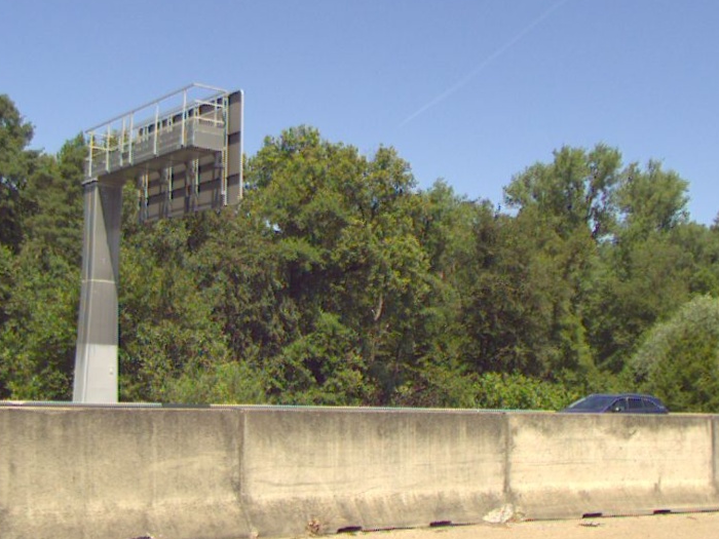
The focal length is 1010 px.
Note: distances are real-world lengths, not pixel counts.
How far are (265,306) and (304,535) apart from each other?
2572 inches

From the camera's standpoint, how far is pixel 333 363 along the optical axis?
2919 inches

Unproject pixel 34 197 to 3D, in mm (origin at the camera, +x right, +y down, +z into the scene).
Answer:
(-21411, -4654, 65297)

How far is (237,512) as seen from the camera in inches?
354

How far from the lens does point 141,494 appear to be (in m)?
8.48

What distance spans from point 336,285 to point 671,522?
68.2m

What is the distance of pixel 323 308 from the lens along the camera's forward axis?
74.6 m

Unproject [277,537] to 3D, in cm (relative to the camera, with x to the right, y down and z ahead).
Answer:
(-72, 227, 875)

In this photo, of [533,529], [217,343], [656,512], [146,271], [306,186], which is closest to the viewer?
[533,529]

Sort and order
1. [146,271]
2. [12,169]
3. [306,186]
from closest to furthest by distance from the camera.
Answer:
1. [146,271]
2. [12,169]
3. [306,186]

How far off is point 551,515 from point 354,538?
119 inches

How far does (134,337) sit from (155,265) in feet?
9.64

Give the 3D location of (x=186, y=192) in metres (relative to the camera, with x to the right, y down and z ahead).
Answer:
(-4.81, -2.04, 27.92)

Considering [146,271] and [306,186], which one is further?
[306,186]

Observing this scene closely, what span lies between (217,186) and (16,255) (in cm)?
3429

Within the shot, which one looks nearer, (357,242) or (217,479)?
(217,479)

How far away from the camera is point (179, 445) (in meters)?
8.86

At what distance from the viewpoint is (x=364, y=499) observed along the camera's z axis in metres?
10.0

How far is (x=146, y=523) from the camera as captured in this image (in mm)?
8356

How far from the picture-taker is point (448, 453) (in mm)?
10941

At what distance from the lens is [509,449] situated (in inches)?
453

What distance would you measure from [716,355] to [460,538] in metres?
56.5

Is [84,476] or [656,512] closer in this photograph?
[84,476]
